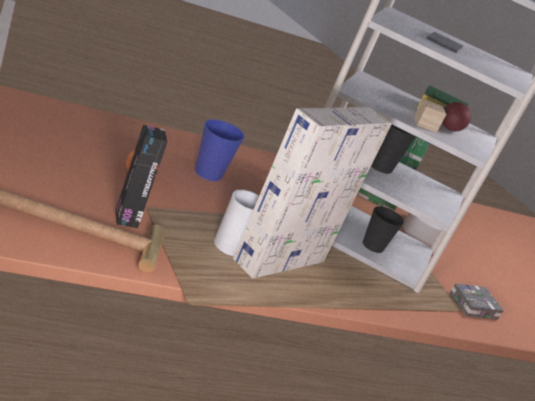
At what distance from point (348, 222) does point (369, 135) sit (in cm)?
35.6

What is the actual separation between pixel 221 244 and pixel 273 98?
136.14 inches

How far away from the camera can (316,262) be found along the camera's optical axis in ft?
4.920

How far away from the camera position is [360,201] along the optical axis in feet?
5.956

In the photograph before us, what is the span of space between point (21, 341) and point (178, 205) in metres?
1.080

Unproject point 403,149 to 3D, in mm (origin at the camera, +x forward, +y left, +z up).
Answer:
(1564, -270, 101)

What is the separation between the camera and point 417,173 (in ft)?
5.439

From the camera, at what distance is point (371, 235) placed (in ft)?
5.207

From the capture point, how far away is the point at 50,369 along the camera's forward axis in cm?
228.1

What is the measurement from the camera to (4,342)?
2306 mm

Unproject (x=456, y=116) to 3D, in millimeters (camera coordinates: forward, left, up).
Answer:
(1471, -354, 157)

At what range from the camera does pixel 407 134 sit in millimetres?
1537

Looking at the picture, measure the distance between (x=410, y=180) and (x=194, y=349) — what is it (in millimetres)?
1230

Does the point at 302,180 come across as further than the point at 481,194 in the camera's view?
No

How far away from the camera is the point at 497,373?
311.8cm

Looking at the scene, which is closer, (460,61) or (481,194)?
(460,61)

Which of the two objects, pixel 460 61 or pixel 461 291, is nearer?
pixel 460 61

